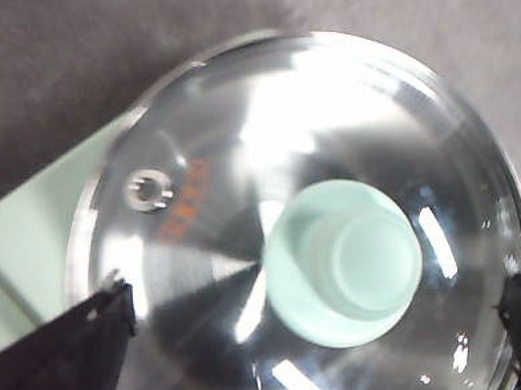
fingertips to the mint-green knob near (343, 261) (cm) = 3.3
